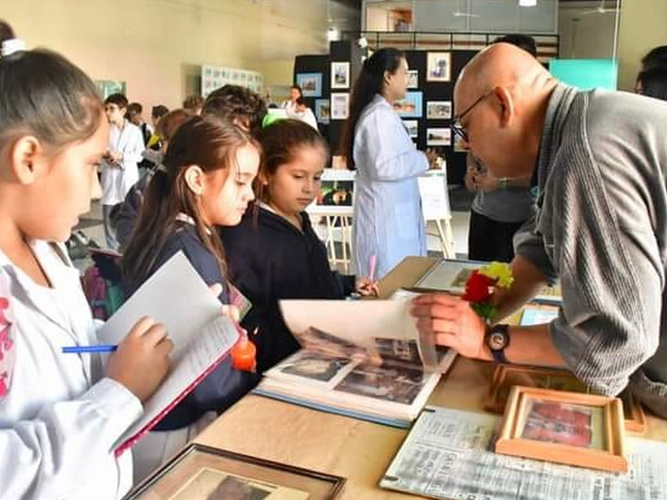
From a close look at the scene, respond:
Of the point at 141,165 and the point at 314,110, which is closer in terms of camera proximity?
the point at 141,165

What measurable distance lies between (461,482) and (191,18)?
32.6 feet

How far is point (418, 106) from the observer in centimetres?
981

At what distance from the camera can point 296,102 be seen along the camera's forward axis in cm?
790

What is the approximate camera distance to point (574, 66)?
6.95 metres

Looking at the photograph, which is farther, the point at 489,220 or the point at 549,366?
the point at 489,220

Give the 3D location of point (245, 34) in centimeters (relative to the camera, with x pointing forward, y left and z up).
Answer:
(1140, 145, 356)

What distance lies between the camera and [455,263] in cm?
212

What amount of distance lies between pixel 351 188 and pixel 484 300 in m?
4.15

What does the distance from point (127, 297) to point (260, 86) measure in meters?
10.8

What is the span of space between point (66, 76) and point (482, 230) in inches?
85.2

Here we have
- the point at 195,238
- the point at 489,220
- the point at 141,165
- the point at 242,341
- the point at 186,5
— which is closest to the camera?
the point at 242,341

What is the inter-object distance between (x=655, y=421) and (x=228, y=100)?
1.62 meters

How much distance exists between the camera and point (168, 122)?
10.0 ft

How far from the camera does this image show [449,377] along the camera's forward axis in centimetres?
120

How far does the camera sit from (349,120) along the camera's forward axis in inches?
119

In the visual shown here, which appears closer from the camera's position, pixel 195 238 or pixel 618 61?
pixel 195 238

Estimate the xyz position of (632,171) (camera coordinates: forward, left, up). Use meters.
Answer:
(0.95, -0.40, 0.11)

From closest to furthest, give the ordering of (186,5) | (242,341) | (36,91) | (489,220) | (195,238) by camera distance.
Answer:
(36,91), (242,341), (195,238), (489,220), (186,5)

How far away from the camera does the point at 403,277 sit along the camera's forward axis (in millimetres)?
1918

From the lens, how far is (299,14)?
43.7 ft

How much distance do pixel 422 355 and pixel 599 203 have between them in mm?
402

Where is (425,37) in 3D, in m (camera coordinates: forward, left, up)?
(13.35, -1.76, 4.08)
